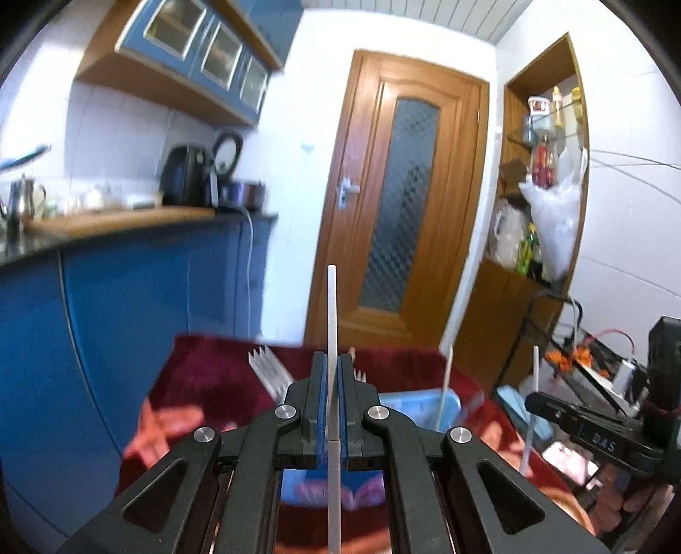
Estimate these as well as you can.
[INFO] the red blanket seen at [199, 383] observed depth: 34.9 cm
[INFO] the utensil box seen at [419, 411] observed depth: 26.6 cm
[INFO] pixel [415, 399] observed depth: 26.0 cm
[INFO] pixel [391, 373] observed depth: 48.2 cm
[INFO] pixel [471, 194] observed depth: 129.3 cm
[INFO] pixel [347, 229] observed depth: 143.1 cm
